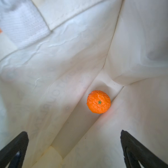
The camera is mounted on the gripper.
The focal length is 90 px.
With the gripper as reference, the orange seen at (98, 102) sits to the right.
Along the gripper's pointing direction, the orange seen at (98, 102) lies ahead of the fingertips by 157mm.
